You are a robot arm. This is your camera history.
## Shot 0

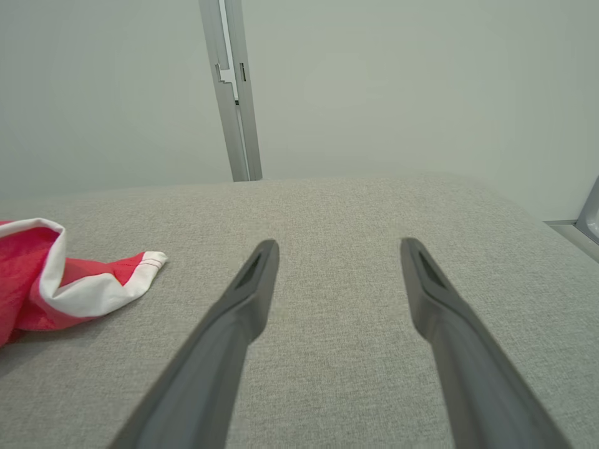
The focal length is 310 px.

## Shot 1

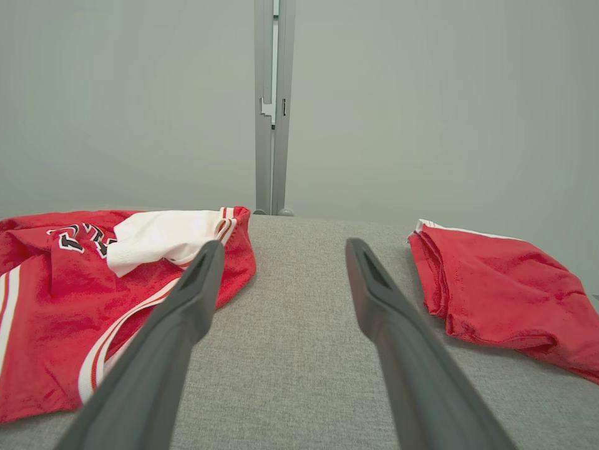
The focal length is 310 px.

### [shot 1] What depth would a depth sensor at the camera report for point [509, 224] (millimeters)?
787 mm.

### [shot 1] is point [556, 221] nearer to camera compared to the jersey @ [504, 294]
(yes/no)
No.

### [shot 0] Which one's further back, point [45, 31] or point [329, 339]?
Point [45, 31].

